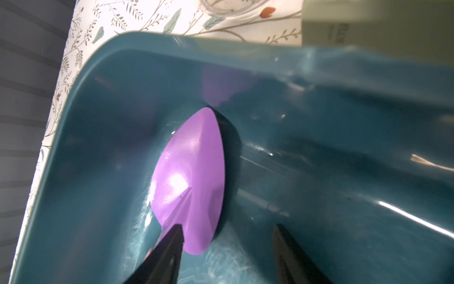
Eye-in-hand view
[INFO] forward gap from the jaw tips along the approach axis to the purple blade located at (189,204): 0.015 m
[INFO] side shift to align with the purple blade: 0.025 m to the left
